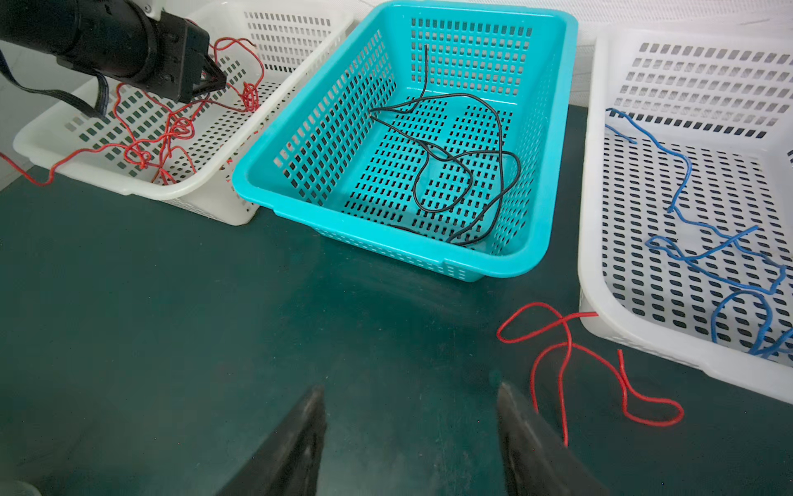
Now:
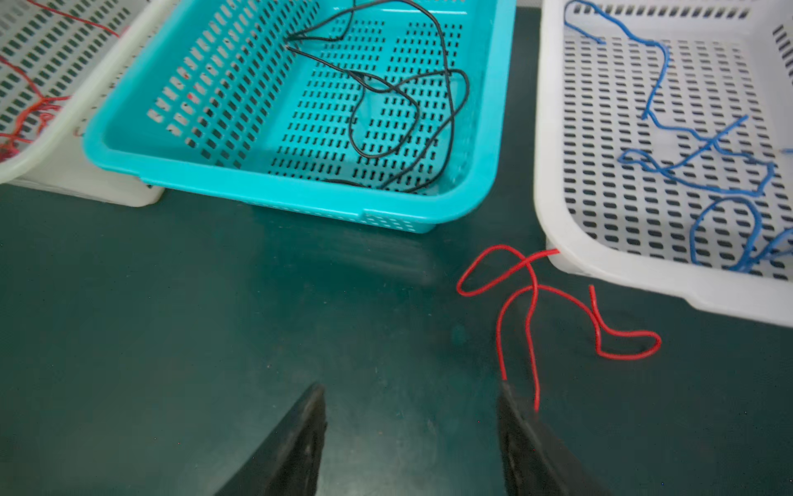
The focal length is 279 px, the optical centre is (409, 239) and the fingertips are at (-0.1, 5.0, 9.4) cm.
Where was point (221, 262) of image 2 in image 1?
[295, 281]
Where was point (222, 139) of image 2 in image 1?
[314, 182]
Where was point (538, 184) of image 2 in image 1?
[581, 254]
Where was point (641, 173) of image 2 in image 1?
[667, 258]
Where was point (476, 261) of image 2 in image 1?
[516, 313]
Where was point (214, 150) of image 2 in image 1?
[307, 190]
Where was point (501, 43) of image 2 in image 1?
[556, 131]
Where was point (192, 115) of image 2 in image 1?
[300, 162]
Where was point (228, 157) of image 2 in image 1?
[315, 196]
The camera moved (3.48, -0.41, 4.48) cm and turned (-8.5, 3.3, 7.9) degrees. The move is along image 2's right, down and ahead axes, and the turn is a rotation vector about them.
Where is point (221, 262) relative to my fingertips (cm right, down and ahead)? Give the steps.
Match in image 1: (295, 281)
Lens distortion: small
Without the rotation = (295, 281) rotated by (8.5, -3.3, -7.9) degrees = (282, 256)
Shift in x = 282 - 221 = 61 px
Pixels from centre = 282 - 409 = -127 px
Depth = (focal length · move right - pixels from centre · move ahead) / shift = (279 · 3.48 - (-127) · 4.48) / 61 = (970.92 - (-568.96)) / 61 = 1539.88 / 61 = 25.2 cm
Right of the camera ≈ -17.2 cm
Down from the camera ≈ 2.0 cm
Offset = (right, down, depth) - fingertips = (-17.2, 2.0, 25.2) - (-0.1, 5.0, 9.4) = (-17.1, -3.0, 15.8) cm
Between the fingers? no
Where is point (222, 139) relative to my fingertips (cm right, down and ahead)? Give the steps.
Match in image 1: (314, 182)
Lens distortion: small
Without the rotation = (314, 182) rotated by (8.5, -3.3, -7.9) degrees = (281, 151)
Shift in x = 281 - 222 = 59 px
Pixels from centre = 281 - 409 = -128 px
Depth = (focal length · move right - pixels from centre · move ahead) / shift = (279 · 3.48 - (-128) · 4.48) / 59 = (970.92 - (-573.44)) / 59 = 1544.36 / 59 = 26.2 cm
Right of the camera ≈ -17.8 cm
Down from the camera ≈ -8.8 cm
Offset = (right, down, depth) - fingertips = (-17.8, -8.8, 26.2) - (-0.1, 5.0, 9.4) = (-17.7, -13.8, 16.8) cm
Between the fingers? no
